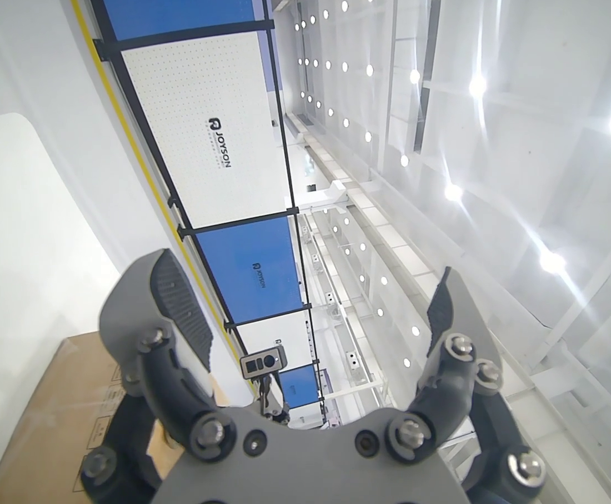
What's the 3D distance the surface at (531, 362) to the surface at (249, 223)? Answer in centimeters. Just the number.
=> 527.9
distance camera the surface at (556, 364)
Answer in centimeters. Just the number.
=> 396.1
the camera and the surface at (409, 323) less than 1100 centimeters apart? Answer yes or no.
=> yes
